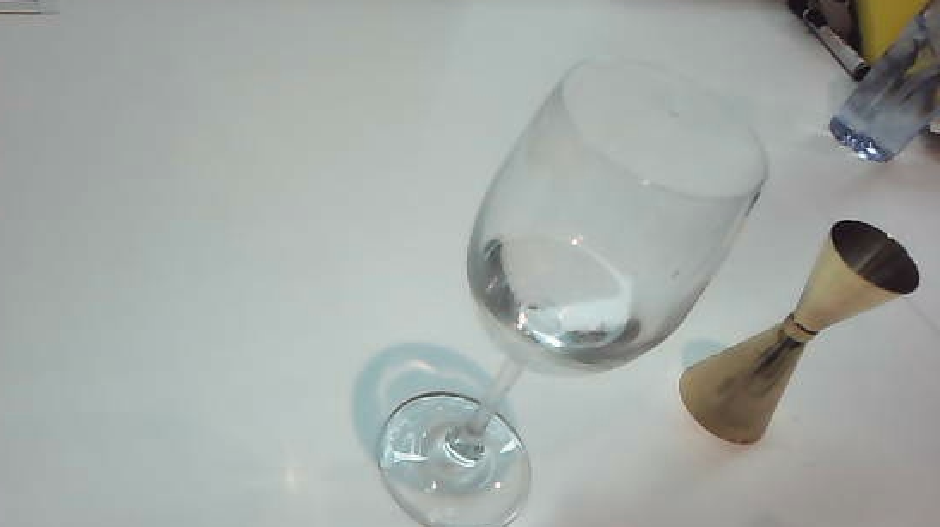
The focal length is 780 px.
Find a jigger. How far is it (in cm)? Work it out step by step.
Pixel: (731, 392)
Edge pixels: (702, 425), (892, 239)
Span in the image = √((892 - 702)² + (425 - 239)²) = 266 px
Physical span ≈ 13.3 cm
Depth = focal length · physical span / span in the image = 780 · 13.3 / 266 = 39.0 cm
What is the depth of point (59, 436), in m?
0.326
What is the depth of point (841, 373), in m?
0.483
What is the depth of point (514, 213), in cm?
24.1
